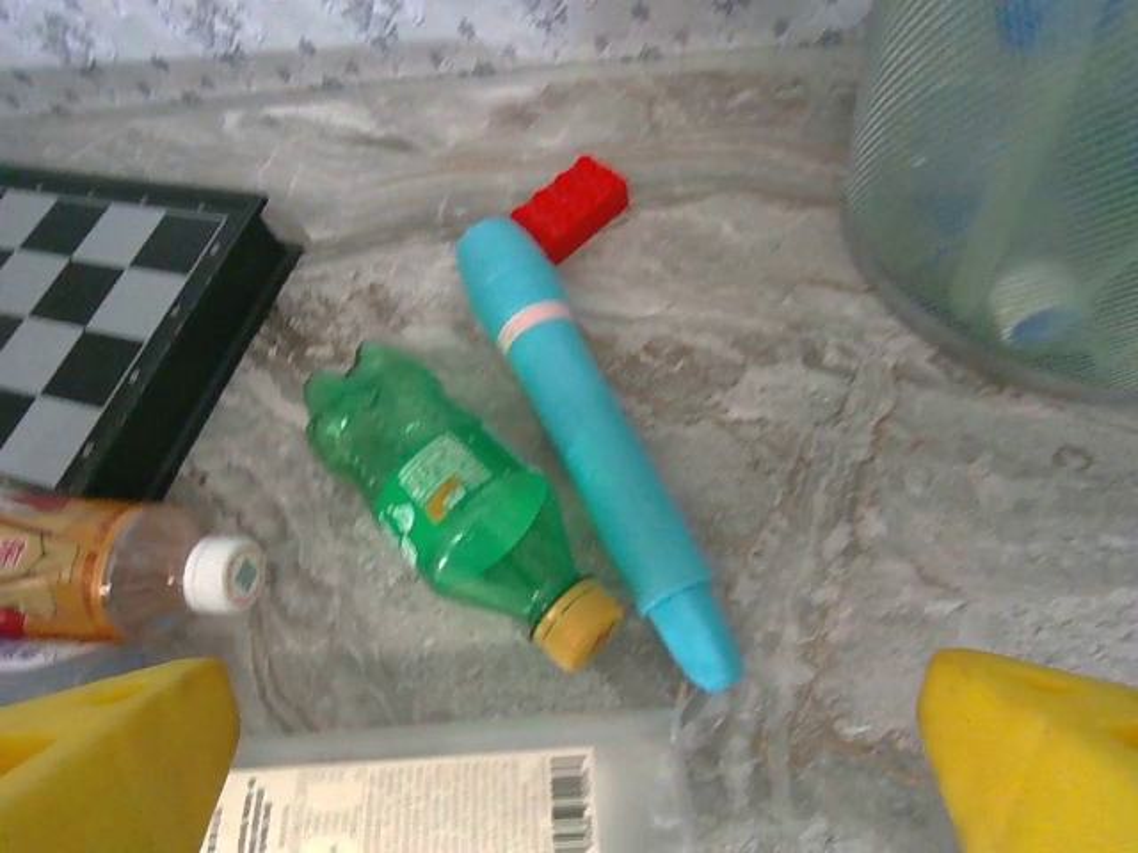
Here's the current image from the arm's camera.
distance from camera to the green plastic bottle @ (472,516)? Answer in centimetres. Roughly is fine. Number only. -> 25
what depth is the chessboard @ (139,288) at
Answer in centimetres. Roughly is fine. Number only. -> 35
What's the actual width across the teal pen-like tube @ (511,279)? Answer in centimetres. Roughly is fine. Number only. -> 3
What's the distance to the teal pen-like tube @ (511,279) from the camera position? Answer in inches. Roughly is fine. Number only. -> 12
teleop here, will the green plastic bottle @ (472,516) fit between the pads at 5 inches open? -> yes
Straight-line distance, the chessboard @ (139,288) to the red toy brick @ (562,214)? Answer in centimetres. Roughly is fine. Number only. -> 22
